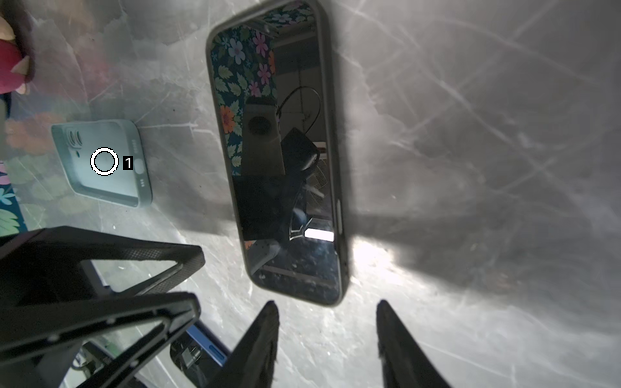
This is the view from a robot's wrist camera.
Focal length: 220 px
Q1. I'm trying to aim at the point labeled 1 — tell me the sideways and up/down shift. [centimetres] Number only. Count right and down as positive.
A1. (-22.0, -1.1)

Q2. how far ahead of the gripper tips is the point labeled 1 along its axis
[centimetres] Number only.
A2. 14.7

